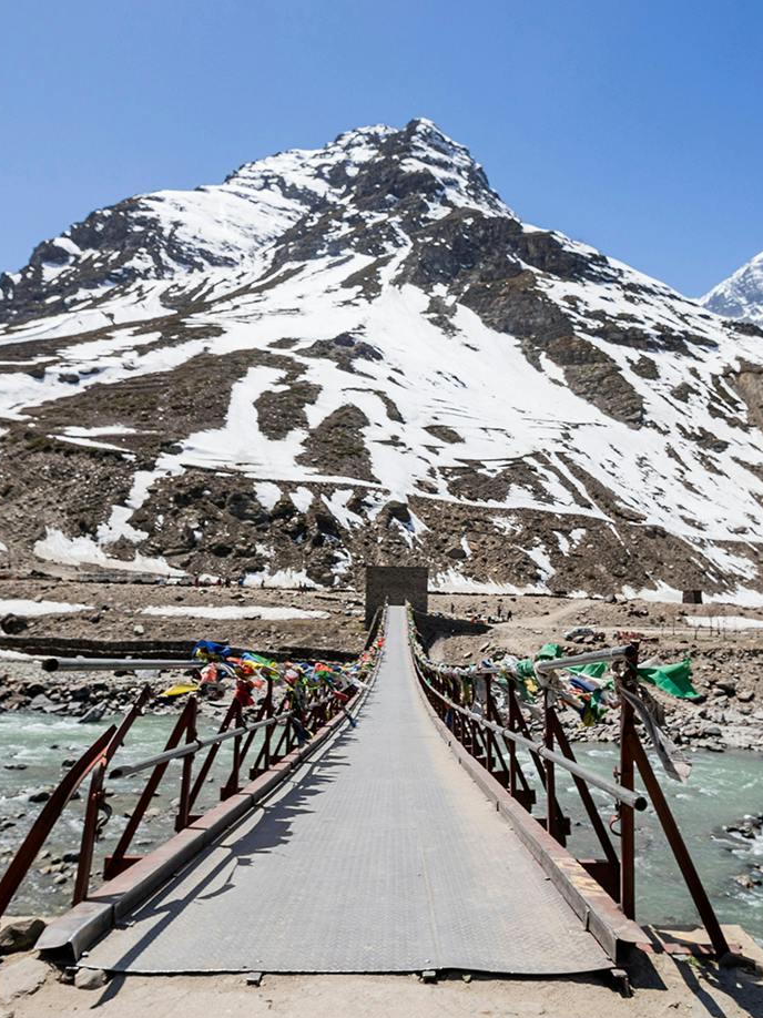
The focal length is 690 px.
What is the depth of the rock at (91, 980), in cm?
310.2
